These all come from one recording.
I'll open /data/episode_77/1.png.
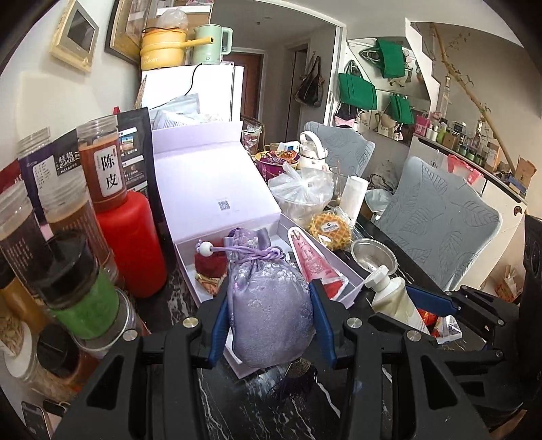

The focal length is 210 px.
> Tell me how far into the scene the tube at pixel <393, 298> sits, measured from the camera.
~0.12 m
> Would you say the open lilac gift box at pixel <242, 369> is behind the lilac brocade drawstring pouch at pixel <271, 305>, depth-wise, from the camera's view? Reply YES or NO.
YES
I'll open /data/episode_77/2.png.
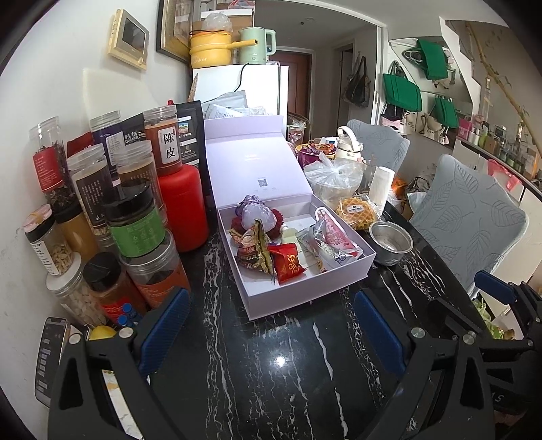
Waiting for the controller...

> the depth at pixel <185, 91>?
~0.92 m
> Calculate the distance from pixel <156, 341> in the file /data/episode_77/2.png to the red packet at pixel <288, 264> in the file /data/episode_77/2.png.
~0.27 m
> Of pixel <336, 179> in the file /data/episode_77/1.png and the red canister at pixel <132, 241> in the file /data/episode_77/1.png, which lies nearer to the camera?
The red canister at pixel <132, 241> in the file /data/episode_77/1.png
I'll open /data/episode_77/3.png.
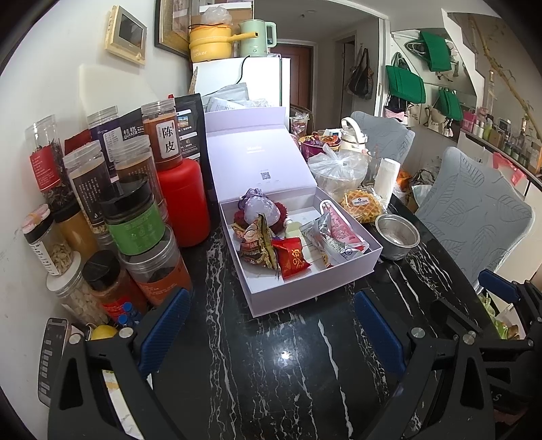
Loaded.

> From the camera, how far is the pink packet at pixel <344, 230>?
~0.37 m
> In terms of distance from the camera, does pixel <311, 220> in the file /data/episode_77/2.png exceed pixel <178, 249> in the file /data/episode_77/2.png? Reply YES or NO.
YES
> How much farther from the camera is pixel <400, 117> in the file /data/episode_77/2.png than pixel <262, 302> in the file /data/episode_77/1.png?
1.44 m
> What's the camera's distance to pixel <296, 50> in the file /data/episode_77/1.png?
~2.22 m
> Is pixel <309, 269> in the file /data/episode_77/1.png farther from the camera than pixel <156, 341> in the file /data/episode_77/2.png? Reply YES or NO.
YES
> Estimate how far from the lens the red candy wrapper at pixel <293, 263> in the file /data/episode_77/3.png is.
~0.32 m
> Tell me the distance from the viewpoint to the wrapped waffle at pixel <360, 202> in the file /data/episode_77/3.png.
~0.42 m
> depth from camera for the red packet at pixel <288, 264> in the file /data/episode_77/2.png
~0.33 m
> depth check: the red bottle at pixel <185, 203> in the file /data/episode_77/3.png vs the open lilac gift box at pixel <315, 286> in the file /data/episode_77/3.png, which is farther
The red bottle
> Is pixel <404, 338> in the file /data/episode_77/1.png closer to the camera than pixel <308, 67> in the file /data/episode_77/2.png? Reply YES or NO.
YES
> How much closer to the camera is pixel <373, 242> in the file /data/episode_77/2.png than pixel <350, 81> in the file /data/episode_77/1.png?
1.11 m
